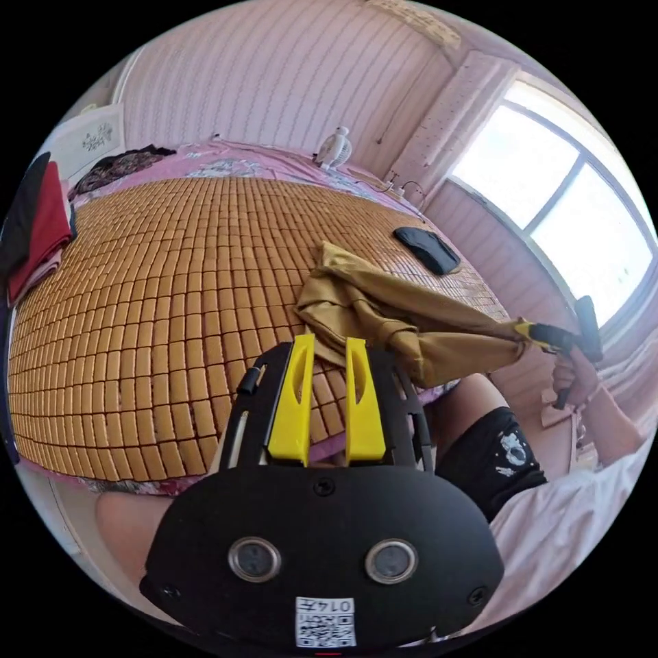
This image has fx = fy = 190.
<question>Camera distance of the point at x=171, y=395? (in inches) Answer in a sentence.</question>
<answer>It's about 8.5 in away.</answer>
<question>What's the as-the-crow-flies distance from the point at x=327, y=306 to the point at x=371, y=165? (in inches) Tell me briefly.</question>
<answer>About 110.9 in apart.</answer>
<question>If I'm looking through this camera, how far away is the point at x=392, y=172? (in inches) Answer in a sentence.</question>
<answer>That's 79.8 in.</answer>
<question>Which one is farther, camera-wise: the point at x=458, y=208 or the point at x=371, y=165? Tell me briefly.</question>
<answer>The point at x=371, y=165.</answer>
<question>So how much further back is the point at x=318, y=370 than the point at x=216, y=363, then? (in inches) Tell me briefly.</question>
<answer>Looks like 2.2 in.</answer>
